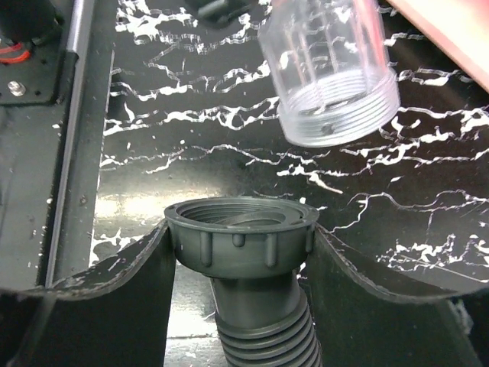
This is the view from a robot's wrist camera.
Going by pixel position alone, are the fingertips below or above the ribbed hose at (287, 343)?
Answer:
above
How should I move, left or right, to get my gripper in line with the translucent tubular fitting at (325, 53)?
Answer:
right
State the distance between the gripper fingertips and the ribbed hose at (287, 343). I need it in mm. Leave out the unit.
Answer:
56
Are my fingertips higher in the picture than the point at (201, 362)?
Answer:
yes
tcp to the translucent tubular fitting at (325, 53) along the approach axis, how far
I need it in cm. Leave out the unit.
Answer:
3
